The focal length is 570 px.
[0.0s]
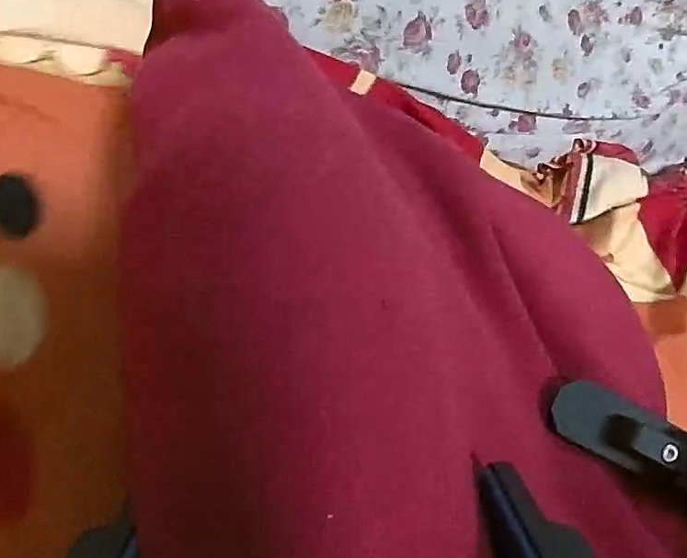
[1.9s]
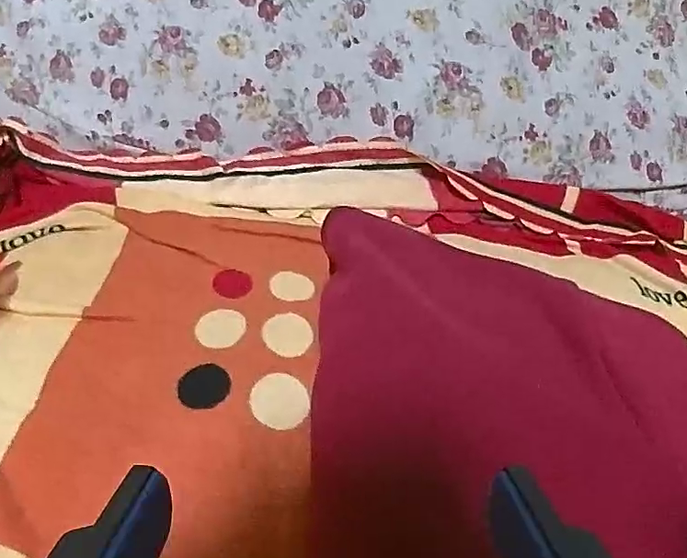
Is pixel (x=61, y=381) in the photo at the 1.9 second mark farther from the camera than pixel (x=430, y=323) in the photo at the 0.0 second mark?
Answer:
Yes.
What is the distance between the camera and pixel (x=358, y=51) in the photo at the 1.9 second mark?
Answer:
18.8 inches.
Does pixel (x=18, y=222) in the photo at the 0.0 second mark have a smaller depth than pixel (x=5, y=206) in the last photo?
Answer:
Yes.
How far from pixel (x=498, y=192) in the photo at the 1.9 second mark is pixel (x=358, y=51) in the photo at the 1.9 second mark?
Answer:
6.9 inches.
